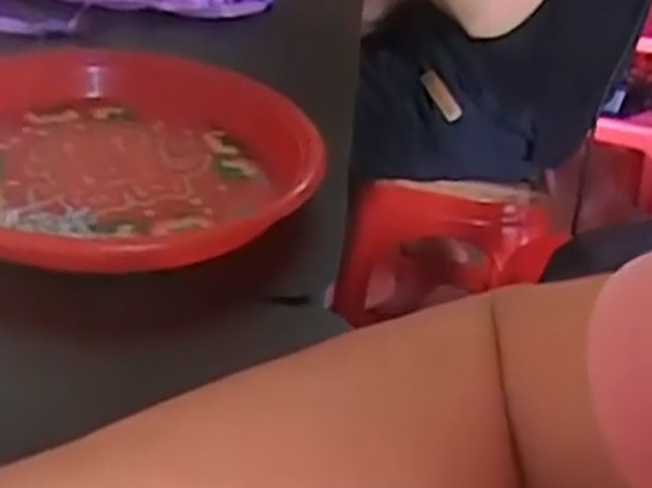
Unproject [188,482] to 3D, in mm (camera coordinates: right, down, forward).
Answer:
(-38, 66, 267)

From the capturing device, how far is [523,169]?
1.258 metres

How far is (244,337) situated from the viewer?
47.6 centimetres

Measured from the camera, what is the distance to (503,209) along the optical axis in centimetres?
129.4

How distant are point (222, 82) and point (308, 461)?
1.191 ft

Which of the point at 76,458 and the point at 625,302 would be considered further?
the point at 625,302

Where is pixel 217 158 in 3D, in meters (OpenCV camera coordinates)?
(-0.064, -0.051, 0.568)

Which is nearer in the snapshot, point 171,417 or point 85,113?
point 171,417

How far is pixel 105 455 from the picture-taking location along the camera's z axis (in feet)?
0.888

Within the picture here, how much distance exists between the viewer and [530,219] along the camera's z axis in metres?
1.301

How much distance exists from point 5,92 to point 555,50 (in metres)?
0.728

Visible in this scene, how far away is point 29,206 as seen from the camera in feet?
1.632

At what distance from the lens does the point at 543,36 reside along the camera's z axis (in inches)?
43.35

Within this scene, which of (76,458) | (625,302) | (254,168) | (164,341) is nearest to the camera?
(76,458)

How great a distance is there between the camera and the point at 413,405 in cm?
31.5

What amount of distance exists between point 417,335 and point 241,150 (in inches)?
10.44

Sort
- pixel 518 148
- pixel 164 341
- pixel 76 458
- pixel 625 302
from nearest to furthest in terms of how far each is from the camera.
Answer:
pixel 76 458 < pixel 625 302 < pixel 164 341 < pixel 518 148

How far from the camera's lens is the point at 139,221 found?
501mm

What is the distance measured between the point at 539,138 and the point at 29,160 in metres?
0.826

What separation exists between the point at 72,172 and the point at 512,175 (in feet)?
2.665

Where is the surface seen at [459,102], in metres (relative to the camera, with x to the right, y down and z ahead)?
(0.161, -0.172, 1.174)

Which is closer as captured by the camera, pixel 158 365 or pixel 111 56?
pixel 158 365

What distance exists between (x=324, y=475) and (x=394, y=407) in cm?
3.6
